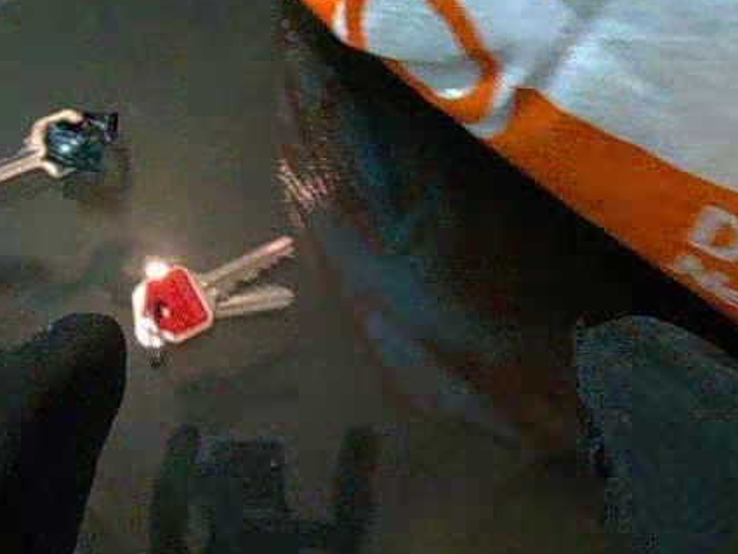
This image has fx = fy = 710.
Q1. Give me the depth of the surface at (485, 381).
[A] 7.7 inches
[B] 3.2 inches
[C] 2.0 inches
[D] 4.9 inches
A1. A

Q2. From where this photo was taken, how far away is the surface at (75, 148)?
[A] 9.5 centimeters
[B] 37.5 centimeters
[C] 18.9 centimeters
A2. C

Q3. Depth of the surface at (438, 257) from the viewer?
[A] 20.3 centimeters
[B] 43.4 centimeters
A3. A

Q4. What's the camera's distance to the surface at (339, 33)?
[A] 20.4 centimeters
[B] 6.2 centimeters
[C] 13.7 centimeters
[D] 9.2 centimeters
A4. A

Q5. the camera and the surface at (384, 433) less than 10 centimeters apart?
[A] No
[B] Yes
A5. A

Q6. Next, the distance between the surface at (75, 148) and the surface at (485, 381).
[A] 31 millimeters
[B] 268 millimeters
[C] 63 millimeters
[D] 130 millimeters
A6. D

